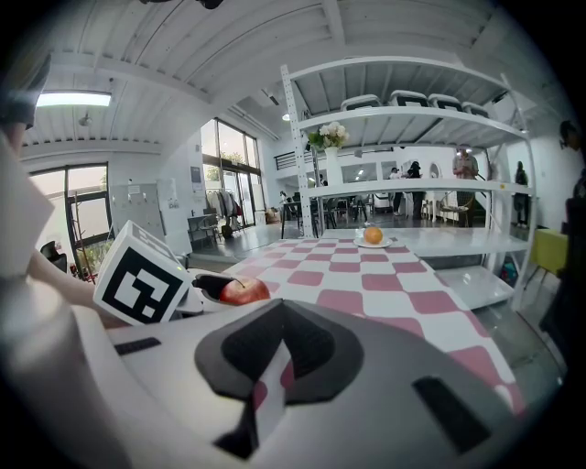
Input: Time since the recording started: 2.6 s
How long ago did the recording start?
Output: The recording started 2.6 seconds ago.
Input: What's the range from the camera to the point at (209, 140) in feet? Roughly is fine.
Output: 12 ft
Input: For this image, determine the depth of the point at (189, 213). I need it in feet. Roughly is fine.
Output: 10 ft
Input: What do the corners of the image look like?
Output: The corners are dark because of the wide fisheye-style view.
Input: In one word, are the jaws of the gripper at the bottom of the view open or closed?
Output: Open
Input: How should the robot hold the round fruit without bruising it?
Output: Gently, with light pressure
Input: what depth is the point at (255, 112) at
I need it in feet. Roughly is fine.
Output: 13 ft
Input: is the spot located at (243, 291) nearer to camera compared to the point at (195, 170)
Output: yes
